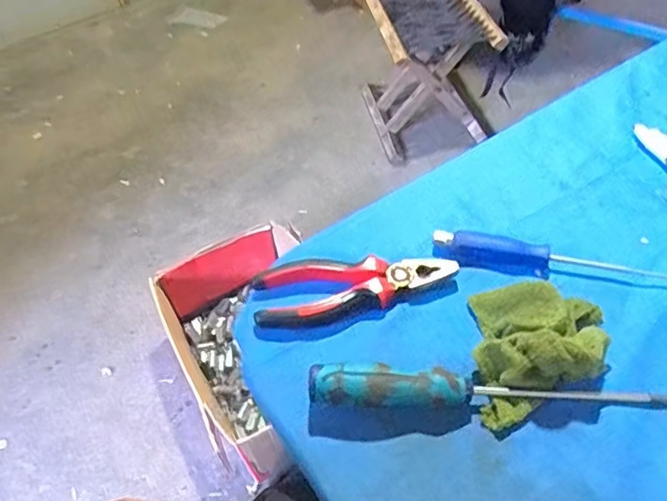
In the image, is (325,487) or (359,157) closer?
(325,487)

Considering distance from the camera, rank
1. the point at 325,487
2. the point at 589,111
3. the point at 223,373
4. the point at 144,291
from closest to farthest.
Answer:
the point at 325,487 → the point at 589,111 → the point at 223,373 → the point at 144,291

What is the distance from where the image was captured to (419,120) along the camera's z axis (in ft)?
4.984

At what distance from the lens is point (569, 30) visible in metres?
1.667

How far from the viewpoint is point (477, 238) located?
0.461 metres

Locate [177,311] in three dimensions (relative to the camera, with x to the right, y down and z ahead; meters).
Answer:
(-0.306, 0.120, 1.118)

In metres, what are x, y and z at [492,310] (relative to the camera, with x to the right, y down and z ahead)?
(0.118, 0.044, 0.423)

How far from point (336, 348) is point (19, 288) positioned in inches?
44.82

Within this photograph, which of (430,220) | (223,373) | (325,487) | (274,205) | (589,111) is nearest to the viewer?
(325,487)

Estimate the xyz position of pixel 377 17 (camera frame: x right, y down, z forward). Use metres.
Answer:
(0.105, -0.552, 1.353)

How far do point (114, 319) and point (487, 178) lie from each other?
0.960 meters

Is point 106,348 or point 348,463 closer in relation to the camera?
point 348,463

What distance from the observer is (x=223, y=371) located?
107.9 cm

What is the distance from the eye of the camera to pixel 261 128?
1601 millimetres

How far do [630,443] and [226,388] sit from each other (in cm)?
82.0

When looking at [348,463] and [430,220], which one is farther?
[430,220]

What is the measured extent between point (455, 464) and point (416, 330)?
103mm

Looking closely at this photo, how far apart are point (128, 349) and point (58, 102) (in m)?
0.939

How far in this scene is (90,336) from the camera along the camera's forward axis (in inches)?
47.68

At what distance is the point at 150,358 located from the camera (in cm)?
114.5

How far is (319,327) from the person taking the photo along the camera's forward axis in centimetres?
43.3

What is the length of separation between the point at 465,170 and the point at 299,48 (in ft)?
4.537

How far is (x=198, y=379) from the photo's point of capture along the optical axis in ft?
3.624
